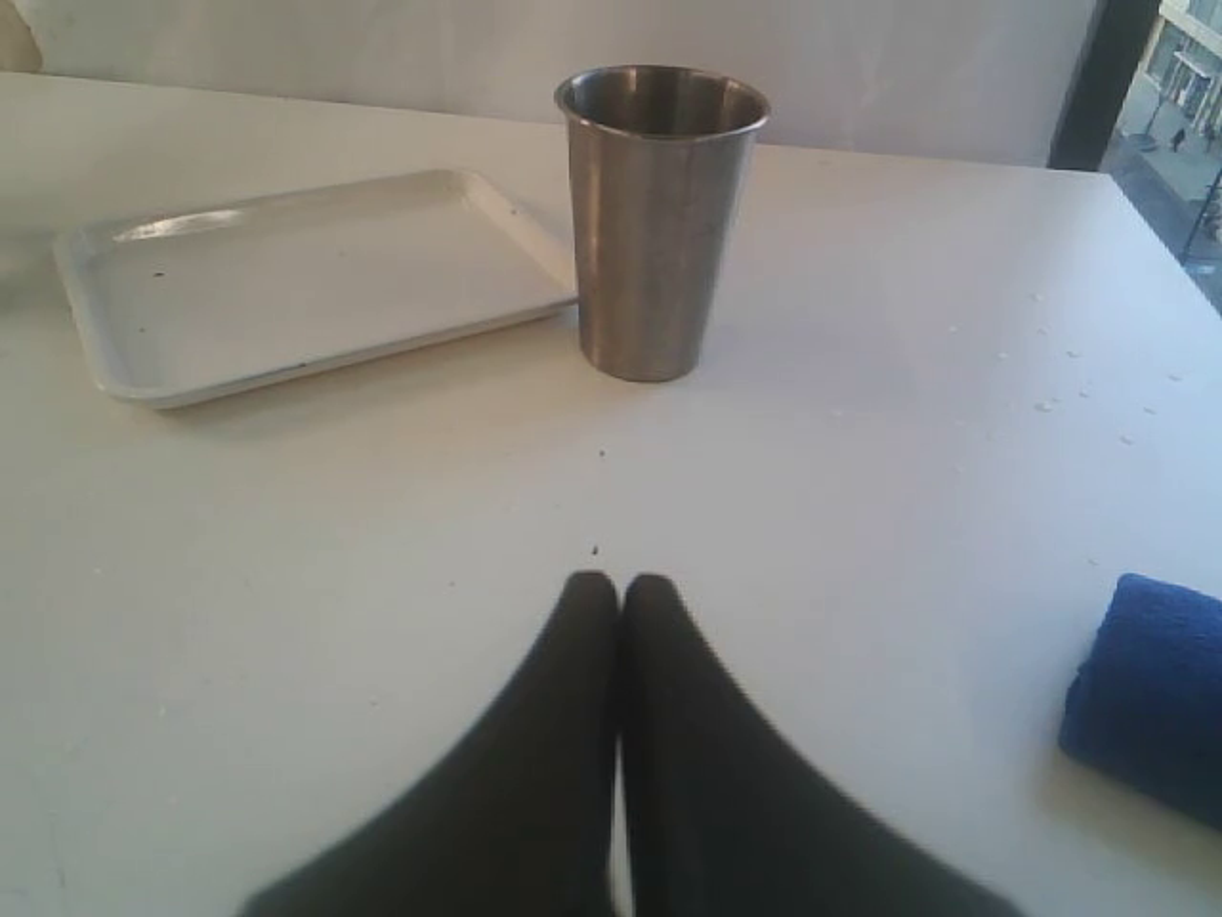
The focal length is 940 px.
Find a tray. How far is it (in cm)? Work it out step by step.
Pixel: (304, 276)
Edges: (77, 325), (561, 244)
Apparent span = sqrt((561 - 77)**2 + (325 - 244)**2) = 491 px
Real span ~ 25.0 cm
Distance = focal length * real span / apparent span = 940 * 25.0 / 491 = 47.9 cm
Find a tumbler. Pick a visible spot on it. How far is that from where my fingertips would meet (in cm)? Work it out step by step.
Where the fingertips would meet: pixel (620, 681), depth ~ 12.0 cm
Tumbler: pixel (659, 220), depth ~ 38.4 cm
Ahead = object depth - fingertip depth = 38.4 - 12.0 = 26.4 cm
Right of the fingertips ~ 1.9 cm
Down from the fingertips ~ -11.4 cm
Straight-line distance = sqrt(ahead**2 + right**2 + down**2) = sqrt(26.4**2 + 1.9**2 + (-11.4)**2) = 28.8 cm
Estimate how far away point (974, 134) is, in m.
0.716
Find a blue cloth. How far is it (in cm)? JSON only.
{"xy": [1146, 696], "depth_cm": 27.0}
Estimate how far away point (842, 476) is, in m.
0.405
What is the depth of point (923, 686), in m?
0.317
